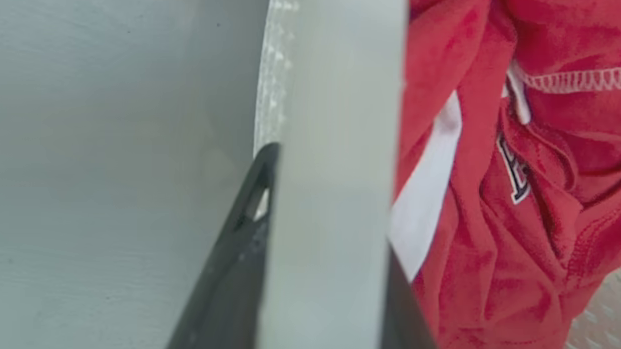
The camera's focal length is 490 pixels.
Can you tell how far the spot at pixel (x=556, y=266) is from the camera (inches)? I'd say 7.5 in.
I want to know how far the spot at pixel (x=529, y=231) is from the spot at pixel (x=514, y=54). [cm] About 6.6 cm.
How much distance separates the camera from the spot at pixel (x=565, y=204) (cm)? It's about 18.3 cm away.
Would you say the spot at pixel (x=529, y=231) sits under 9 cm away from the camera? nope
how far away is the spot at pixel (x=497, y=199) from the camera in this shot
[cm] Its depth is about 18.5 cm.
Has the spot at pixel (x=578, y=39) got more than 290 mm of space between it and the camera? nope
